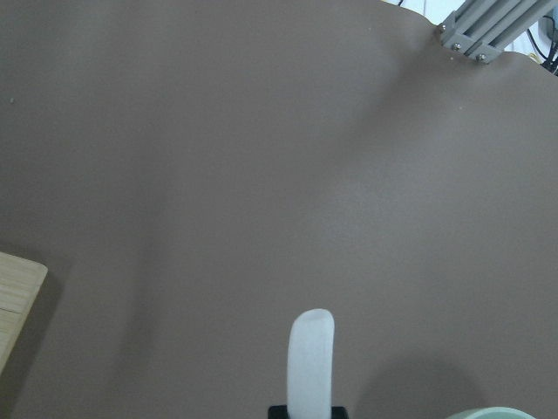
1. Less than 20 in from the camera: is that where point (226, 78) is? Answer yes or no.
Yes.
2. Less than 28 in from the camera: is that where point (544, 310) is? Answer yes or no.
Yes.
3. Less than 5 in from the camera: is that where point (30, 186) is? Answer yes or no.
No.
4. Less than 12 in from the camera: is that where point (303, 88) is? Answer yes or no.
No.
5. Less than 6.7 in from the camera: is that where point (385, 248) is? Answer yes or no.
No.
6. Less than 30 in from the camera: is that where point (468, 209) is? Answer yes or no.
Yes.
